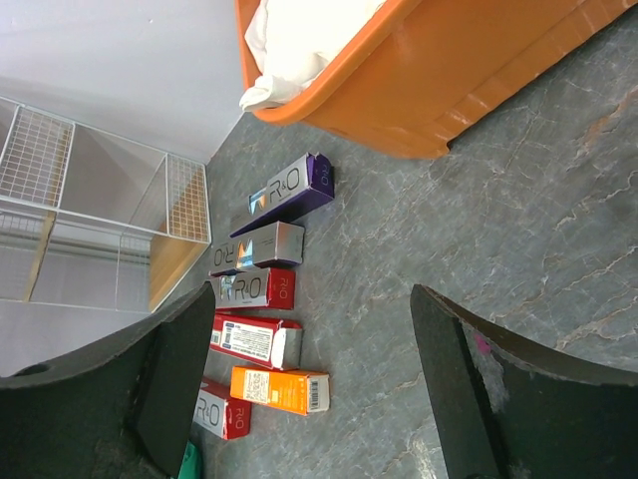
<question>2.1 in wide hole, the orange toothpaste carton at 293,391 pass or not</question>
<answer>yes</answer>
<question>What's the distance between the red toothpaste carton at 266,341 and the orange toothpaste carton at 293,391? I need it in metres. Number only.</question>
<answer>0.070</answer>
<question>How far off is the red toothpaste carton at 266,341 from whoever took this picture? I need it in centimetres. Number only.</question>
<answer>45.4</answer>
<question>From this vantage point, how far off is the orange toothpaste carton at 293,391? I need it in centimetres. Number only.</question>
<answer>40.8</answer>
